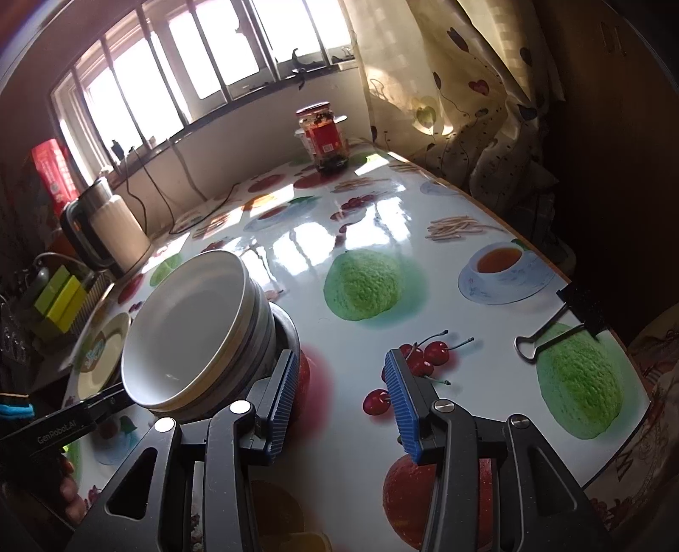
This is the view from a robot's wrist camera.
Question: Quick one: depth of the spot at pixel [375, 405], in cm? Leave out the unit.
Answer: 15.3

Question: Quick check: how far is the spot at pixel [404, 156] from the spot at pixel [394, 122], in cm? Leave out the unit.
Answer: 8.8

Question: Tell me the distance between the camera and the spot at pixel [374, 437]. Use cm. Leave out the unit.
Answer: 13.7

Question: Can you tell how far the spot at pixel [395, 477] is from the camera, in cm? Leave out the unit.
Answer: 11.6

